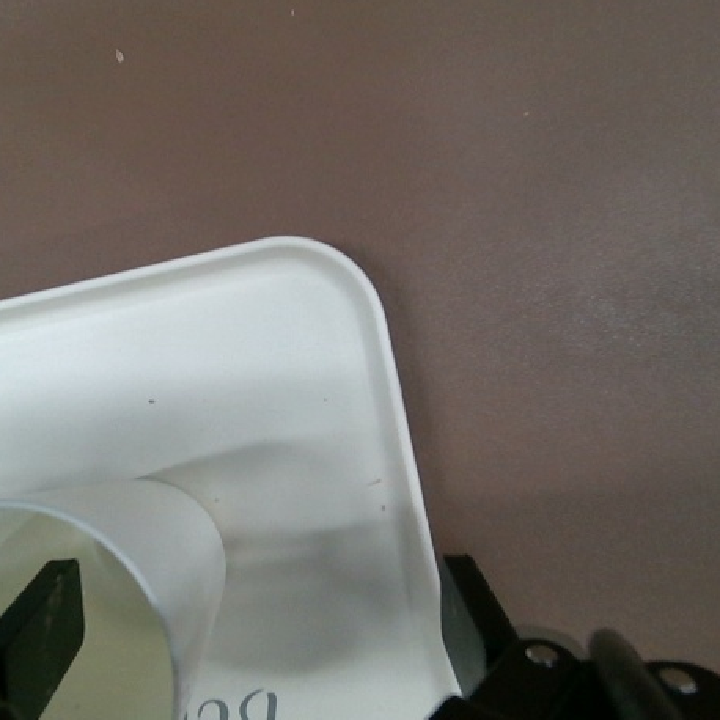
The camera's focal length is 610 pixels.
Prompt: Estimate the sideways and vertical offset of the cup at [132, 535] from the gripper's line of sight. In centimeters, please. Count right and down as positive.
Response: (-3.0, -1.6)

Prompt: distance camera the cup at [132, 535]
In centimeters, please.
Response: 14.5

